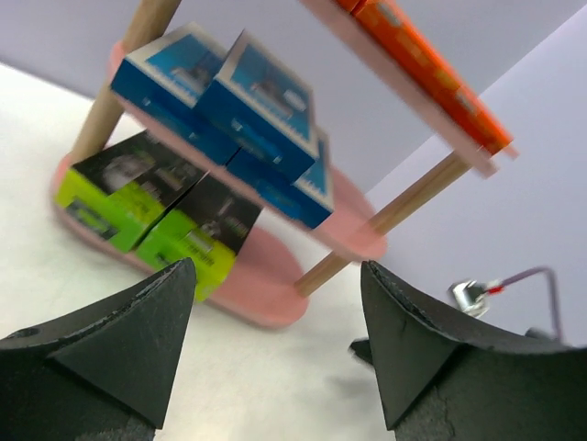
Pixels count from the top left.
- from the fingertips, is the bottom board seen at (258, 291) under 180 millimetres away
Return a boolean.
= False
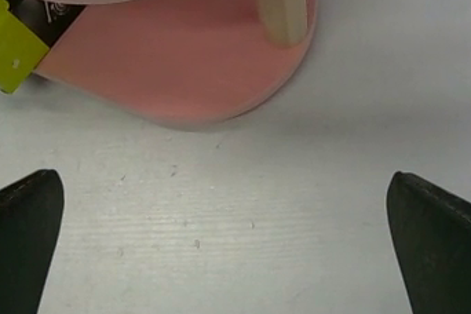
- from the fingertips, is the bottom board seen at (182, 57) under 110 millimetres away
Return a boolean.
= False
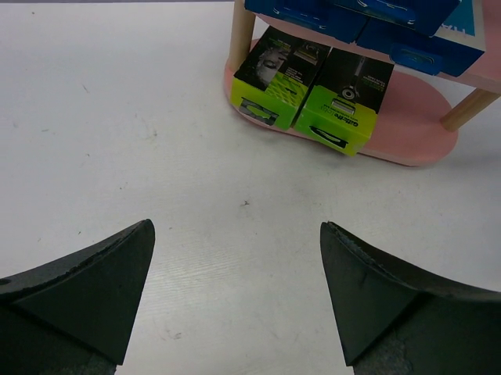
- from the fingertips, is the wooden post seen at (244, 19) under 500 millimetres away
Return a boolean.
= True
